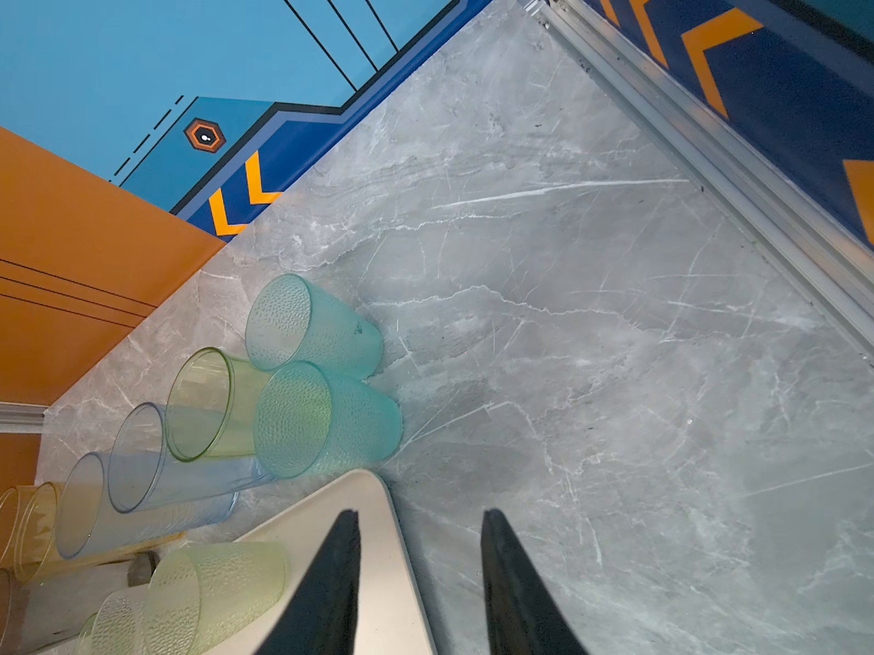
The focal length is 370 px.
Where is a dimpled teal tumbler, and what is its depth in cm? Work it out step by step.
Location: (326, 425)
Edges: (321, 368), (332, 472)
Size in pixels = √((332 - 321)² + (472 - 368)²) = 105 px
Physical size ≈ 7.2 cm
Depth = focal length × physical size / size in pixels = 370 × 7.2 / 105 = 25.4 cm
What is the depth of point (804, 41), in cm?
23.1
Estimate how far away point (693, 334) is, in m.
0.26
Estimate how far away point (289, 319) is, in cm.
30.4
